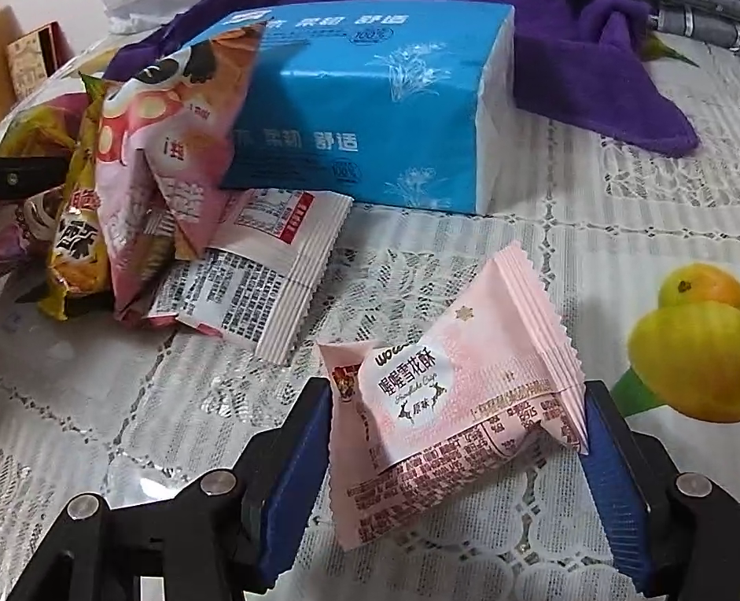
Q1. Can you tell how far the spot at pixel (472, 470) is from the camera?
A1. 4.1 inches

Q2. Could you check which is nearer to the camera, the spot at pixel (594, 291) or the spot at pixel (641, 90)?
A2. The spot at pixel (594, 291)

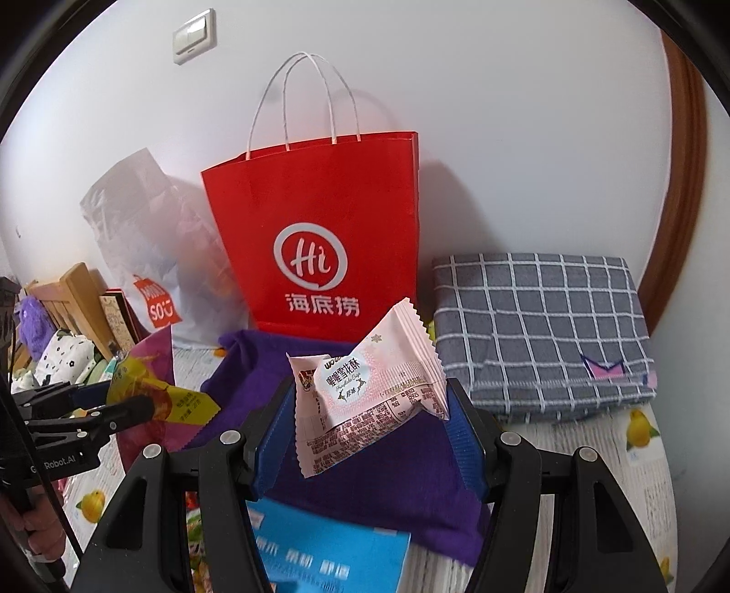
Q3. Can you tell how far the spot at pixel (278, 99) is from the camera?
A3. 11.5 inches

Q4. Could you check which is nearer to the camera, the spot at pixel (438, 245) or the spot at pixel (301, 181)?
A4. The spot at pixel (301, 181)

